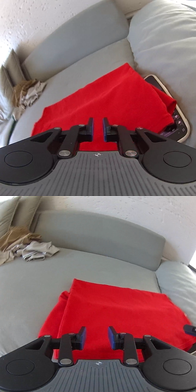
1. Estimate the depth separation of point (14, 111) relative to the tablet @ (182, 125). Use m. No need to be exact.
0.54 m
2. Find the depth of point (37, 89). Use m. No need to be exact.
0.62 m
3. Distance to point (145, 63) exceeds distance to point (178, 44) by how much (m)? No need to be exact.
0.09 m
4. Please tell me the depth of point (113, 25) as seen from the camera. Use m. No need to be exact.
0.47 m
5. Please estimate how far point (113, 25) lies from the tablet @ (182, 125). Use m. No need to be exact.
0.53 m
